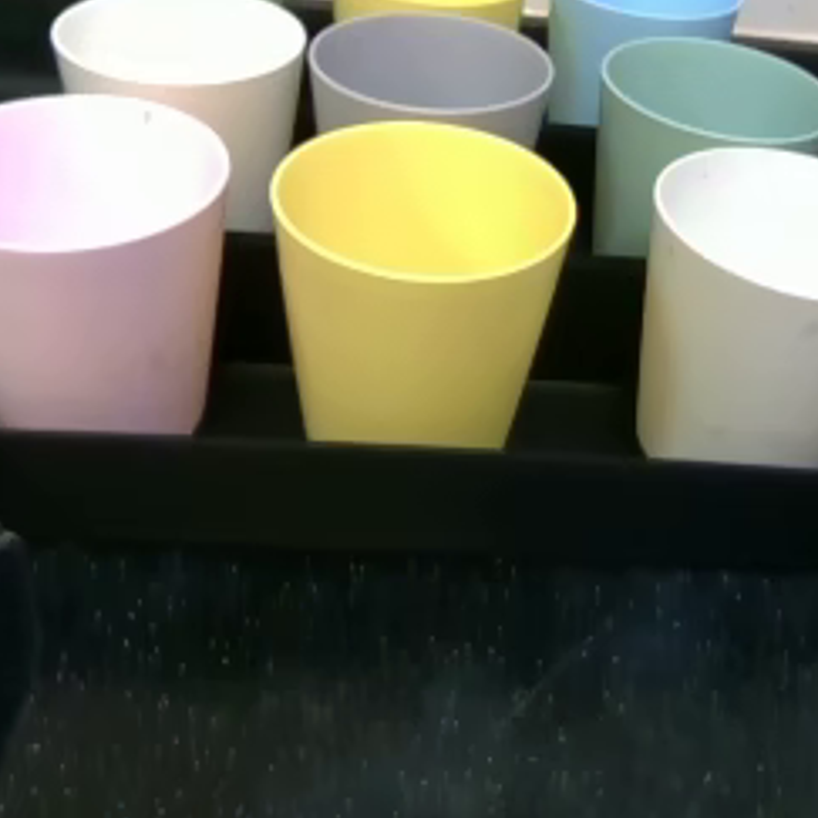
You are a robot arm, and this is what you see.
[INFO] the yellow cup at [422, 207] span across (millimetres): 66
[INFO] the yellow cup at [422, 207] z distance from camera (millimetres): 316
